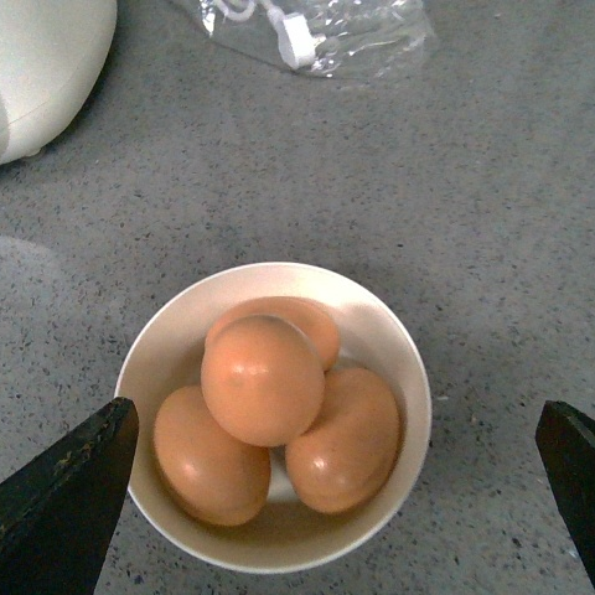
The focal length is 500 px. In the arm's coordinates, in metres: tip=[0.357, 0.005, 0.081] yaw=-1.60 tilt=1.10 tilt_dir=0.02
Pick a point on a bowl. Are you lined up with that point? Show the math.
Bowl: pixel (290, 538)
Spot straight below the gripper: (330, 500)
Gap right in the image ≈ -0.014 m
Gap up in the image ≈ -0.011 m
Image right, in the arm's axes = (cos(yaw), sin(yaw)) = (cos(-1.60), sin(-1.60)) = (-0.029, -1.000)
Image up, in the arm's axes = (-sin(yaw), cos(yaw)) = (1.000, -0.029)
Move = gap right × image right + gap up × image up = -0.014 × (-0.029, -1.000) + (-0.011) × (1.000, -0.029) = (-0.011, 0.014) m
Target = tip + move = (0.357, 0.005) + (-0.011, 0.014) = (0.346, 0.019) m
Length of the move = √((-0.011)² + 0.014²) = 0.018 m
Lined up (within 0.02 m)? 0.018 < 0.02, so yes
